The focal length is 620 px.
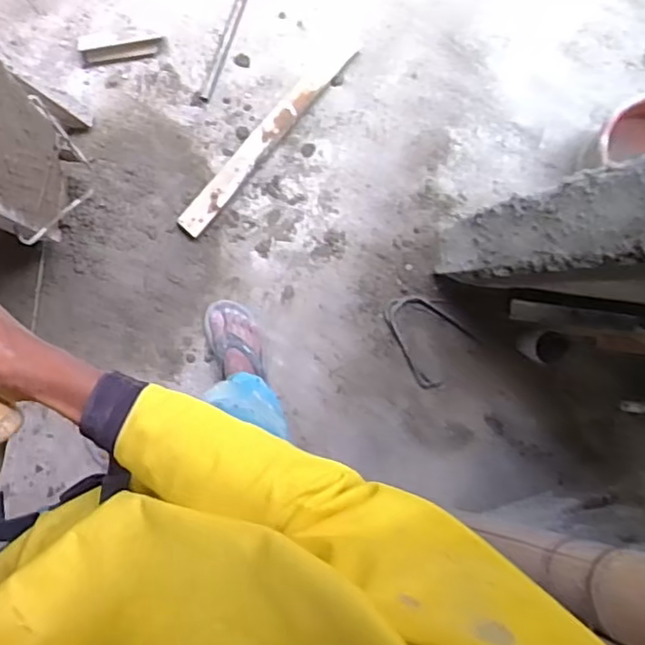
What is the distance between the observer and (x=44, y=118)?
964mm

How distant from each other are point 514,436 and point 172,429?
3.565 ft

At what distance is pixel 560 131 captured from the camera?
4.561 ft

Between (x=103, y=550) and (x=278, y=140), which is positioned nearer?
(x=103, y=550)

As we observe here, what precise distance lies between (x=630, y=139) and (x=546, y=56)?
24.1 centimetres

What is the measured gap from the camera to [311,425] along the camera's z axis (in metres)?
1.361

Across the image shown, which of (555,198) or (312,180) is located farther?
(312,180)

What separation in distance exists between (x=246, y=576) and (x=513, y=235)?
0.825m

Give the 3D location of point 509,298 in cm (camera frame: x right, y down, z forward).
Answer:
(33.1, -5.0, 130.6)

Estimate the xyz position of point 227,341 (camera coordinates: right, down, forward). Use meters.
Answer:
(-0.215, 0.038, 1.281)

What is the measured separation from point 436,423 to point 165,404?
1.056 meters

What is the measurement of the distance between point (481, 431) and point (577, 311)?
1.004 feet

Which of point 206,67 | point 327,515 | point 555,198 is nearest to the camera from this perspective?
point 327,515

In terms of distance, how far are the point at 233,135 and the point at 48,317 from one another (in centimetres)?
56.2

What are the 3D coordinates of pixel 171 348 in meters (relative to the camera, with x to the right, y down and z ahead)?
(-0.345, 0.057, 1.312)

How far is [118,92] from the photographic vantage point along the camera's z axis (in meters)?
1.256

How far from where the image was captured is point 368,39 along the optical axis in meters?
1.347

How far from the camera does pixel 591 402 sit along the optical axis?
1419 millimetres

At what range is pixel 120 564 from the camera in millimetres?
400

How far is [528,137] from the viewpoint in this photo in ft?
4.610

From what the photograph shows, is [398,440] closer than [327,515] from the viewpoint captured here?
No

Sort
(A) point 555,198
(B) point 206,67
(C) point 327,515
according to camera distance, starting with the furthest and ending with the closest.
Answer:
(B) point 206,67 → (A) point 555,198 → (C) point 327,515

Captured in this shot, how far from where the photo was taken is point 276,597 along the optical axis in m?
0.319
